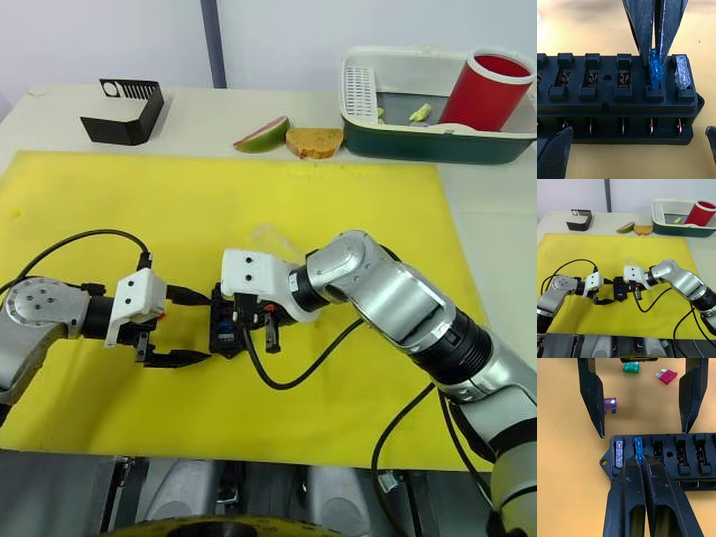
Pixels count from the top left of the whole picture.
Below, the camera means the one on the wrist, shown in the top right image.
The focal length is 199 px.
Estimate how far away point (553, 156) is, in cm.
7.6
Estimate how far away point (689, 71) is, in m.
0.099
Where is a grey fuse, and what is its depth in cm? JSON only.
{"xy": [681, 73], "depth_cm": 9.4}
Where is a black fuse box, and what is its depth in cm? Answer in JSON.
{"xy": [607, 115], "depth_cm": 9.8}
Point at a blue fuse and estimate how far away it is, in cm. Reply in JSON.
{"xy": [655, 73], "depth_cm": 9.1}
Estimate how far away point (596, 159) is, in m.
0.108
